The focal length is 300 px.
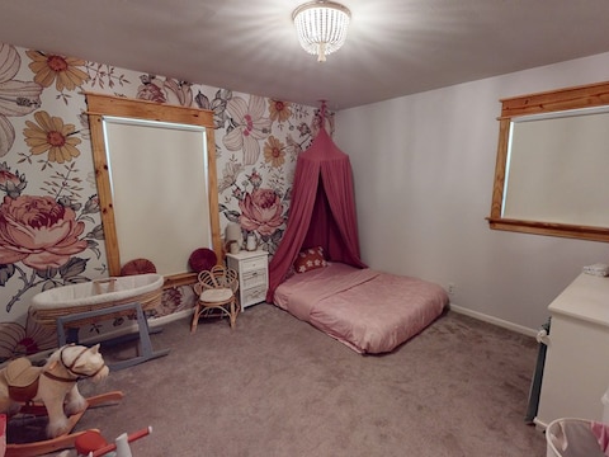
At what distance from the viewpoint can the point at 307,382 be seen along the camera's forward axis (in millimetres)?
2168

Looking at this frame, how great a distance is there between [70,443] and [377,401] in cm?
179

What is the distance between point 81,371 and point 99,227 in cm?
141

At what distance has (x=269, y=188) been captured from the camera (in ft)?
12.5

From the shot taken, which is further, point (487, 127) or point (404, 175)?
point (404, 175)

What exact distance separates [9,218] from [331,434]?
273 centimetres

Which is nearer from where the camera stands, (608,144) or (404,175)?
(608,144)

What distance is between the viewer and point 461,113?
115 inches

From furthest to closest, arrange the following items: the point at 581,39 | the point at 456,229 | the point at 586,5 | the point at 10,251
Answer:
the point at 456,229 > the point at 10,251 > the point at 581,39 > the point at 586,5

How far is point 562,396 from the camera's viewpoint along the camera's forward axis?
5.10ft

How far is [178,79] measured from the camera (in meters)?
2.96

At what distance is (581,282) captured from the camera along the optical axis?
6.31ft

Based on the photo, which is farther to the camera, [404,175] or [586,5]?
[404,175]

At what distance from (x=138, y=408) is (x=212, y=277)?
1419 millimetres

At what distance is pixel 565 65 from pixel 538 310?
2.06 m

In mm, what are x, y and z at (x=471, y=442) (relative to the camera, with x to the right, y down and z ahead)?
(936, 1196, 1630)

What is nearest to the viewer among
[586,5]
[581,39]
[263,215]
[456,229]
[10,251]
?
[586,5]

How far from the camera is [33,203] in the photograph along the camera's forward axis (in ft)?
7.96

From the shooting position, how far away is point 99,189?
267 cm

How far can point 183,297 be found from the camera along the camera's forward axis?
325 cm

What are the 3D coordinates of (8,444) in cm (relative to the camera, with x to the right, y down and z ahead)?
(-155, 114, 167)

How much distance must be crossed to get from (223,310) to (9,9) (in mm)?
2564

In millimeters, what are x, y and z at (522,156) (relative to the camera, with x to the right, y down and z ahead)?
(1966, -646, 2602)
